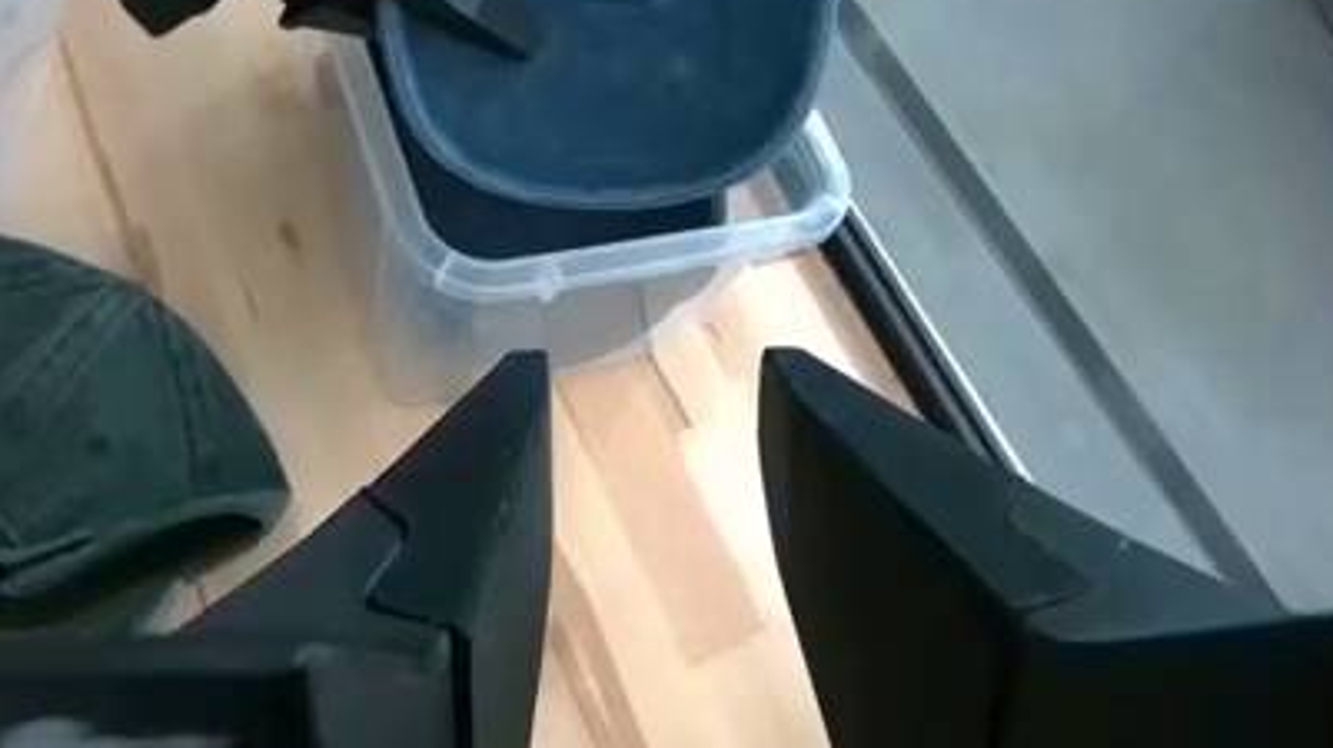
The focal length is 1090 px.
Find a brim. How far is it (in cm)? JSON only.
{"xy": [656, 101], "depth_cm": 37.7}
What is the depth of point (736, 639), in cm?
47.2
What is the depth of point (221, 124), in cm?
53.5
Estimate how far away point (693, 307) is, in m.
0.52
